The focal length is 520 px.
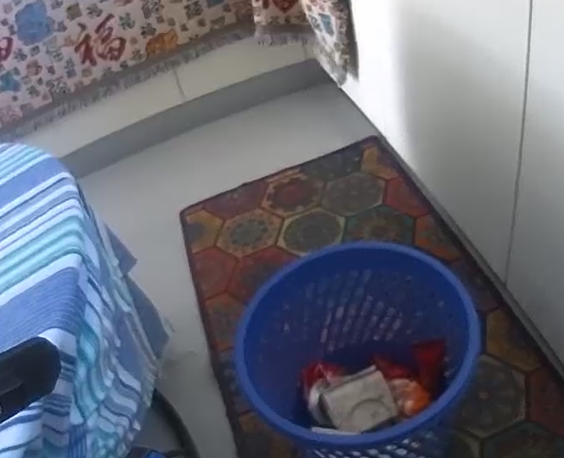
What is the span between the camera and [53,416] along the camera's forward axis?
365 mm

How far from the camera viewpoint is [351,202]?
1011 mm

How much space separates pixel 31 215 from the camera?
447mm

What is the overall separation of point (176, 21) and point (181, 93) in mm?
195

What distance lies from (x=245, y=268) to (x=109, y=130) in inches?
22.88

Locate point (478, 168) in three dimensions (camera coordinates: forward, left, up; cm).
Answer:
(61.2, -23.8, 7.9)

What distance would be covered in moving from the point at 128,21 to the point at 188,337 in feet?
2.330

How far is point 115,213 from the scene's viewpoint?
3.893ft

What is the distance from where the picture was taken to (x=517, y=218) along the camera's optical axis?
1.820 feet

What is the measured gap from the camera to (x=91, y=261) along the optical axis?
17.47 inches

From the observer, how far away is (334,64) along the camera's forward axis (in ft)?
3.236

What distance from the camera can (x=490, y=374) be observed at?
0.674 m

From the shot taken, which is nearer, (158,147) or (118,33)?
(118,33)

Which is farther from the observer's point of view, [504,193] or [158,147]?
[158,147]

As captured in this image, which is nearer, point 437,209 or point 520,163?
point 520,163

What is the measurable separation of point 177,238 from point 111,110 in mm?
409

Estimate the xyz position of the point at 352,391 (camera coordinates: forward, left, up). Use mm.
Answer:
(622, -85, -201)

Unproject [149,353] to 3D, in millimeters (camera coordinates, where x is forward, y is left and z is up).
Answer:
(629, 170, -149)

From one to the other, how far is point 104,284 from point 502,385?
53.4cm

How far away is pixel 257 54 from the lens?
122.6 centimetres

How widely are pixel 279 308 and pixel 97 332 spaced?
225mm

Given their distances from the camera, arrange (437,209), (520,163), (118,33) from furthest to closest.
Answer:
(118,33)
(437,209)
(520,163)

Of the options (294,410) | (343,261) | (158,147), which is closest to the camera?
(343,261)
